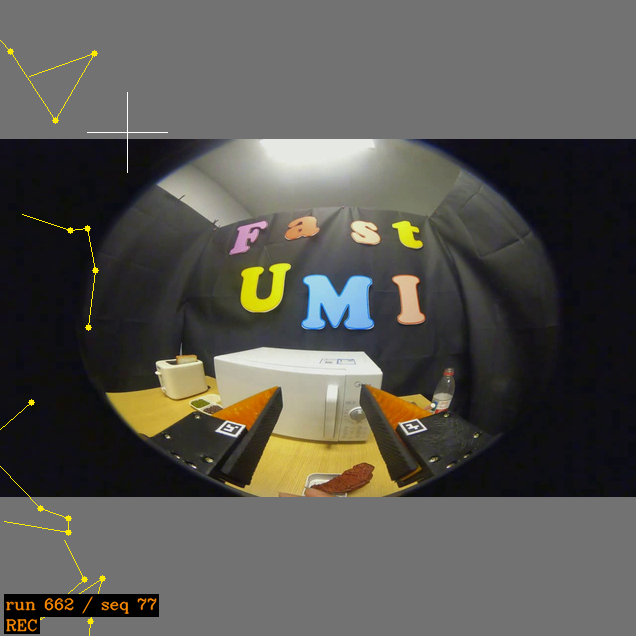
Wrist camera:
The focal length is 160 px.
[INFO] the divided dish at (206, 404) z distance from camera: 15.4 inches
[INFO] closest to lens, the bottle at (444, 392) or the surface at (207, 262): The bottle at (444, 392)
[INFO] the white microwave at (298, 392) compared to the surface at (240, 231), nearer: The white microwave at (298, 392)
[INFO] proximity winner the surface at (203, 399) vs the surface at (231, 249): The surface at (203, 399)
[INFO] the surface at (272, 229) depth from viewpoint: 34.8 inches
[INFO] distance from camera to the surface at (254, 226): 35.5 inches
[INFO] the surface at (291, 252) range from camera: 32.8 inches
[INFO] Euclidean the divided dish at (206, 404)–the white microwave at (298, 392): 16.3 inches
